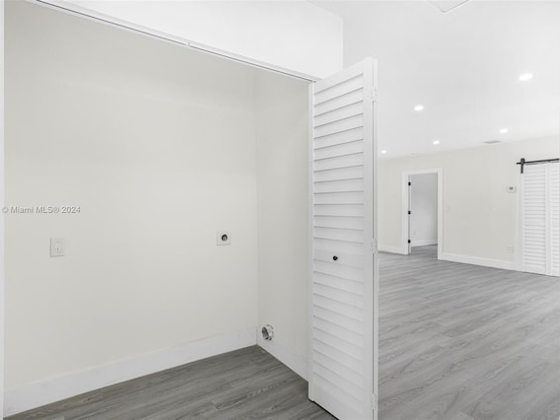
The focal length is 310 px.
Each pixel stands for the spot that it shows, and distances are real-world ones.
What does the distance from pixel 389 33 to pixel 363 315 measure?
2079 millimetres

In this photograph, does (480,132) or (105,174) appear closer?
(105,174)

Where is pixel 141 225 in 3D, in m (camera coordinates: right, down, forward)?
(-1.07, 0.12, 2.35)

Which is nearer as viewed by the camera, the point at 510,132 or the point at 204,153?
the point at 204,153

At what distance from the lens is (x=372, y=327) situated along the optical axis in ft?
5.70

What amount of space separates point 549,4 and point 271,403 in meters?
3.20

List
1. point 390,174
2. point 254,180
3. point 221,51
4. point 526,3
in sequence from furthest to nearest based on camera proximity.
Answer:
point 390,174, point 254,180, point 526,3, point 221,51

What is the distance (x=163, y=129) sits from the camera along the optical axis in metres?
2.45

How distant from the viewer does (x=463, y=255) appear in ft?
23.6

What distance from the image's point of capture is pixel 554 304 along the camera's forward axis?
428 centimetres

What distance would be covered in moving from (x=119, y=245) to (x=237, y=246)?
0.98m

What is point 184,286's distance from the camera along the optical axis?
8.39 ft

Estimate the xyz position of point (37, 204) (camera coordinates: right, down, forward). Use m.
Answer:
(-1.58, -0.04, 1.97)

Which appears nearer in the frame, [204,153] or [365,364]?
[365,364]

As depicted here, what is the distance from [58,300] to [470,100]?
474cm

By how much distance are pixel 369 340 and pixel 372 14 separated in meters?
2.11

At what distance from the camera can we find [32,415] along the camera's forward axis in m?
1.87

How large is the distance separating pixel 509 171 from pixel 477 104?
3.23 m

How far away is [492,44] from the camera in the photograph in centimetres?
260

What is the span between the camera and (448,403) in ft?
6.93

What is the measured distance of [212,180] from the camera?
270cm

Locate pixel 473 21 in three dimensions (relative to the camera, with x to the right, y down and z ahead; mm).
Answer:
(1383, -1352, 2275)

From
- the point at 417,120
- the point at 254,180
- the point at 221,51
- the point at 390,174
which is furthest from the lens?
the point at 390,174
